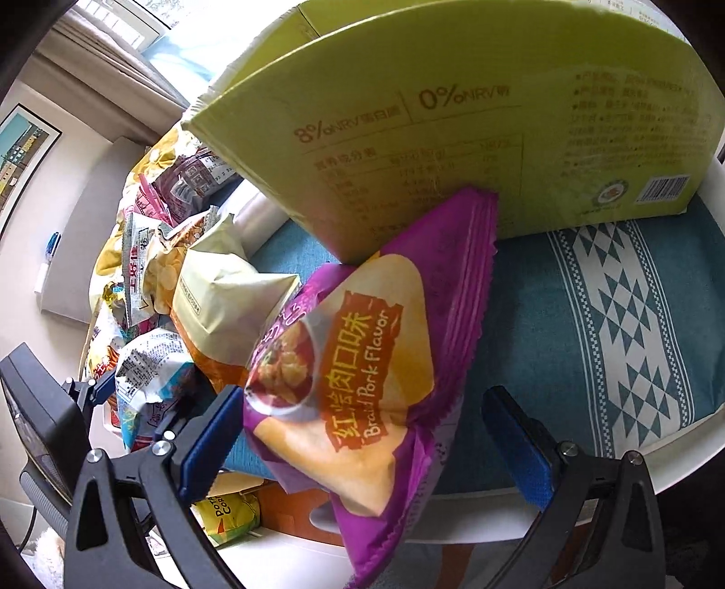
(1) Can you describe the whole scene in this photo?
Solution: A purple and yellow snack packet is in front of a robot gripper, with a large yellow-green box behind it and a teal-blue patterned cloth underneath. More colourful snack packets are piled on the left, near a pale wall with a framed picture and a curtain.
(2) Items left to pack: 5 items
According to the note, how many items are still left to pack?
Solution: 5 items
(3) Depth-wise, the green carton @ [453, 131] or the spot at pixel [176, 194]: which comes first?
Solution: the green carton @ [453, 131]
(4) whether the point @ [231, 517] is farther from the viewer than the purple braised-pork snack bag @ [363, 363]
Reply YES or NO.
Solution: YES
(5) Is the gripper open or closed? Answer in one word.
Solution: Open
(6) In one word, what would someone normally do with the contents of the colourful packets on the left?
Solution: Eat
